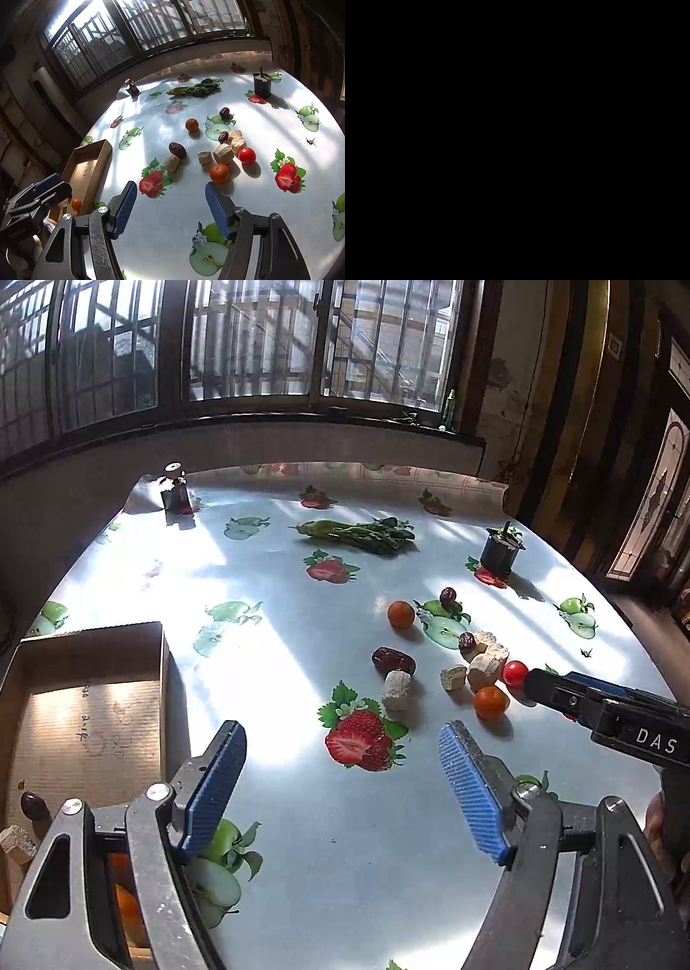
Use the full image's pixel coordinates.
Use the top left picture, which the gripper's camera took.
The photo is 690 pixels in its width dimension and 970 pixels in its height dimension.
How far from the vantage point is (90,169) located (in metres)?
0.37

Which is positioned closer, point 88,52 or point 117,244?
point 117,244

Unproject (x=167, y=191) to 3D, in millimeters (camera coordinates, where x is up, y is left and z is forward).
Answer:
(-79, 5, 237)

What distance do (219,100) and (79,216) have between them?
409mm

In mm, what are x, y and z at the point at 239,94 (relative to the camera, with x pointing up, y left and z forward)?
(168, -214, 349)

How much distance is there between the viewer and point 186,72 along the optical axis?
579 millimetres

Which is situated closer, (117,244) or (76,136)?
(117,244)

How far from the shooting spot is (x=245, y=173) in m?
0.20

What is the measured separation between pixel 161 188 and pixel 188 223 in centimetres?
8.7

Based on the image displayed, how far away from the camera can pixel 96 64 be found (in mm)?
1296

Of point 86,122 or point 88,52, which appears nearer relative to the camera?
point 88,52

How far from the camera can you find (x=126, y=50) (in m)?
1.19

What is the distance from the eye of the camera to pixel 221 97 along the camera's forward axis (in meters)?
0.37

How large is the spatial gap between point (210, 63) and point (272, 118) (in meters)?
0.43

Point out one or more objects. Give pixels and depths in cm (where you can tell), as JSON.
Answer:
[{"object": "red tomato", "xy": [247, 155], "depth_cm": 19.7}, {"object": "small dark bottle", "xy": [132, 88], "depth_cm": 65.1}, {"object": "small insect", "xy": [310, 141]}, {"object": "black cup", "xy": [262, 85], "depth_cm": 27.9}, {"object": "orange", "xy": [76, 204], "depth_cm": 25.7}]

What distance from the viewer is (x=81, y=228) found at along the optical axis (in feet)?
0.19

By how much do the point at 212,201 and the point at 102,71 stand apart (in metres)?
1.98

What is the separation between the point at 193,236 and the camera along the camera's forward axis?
0.551ft
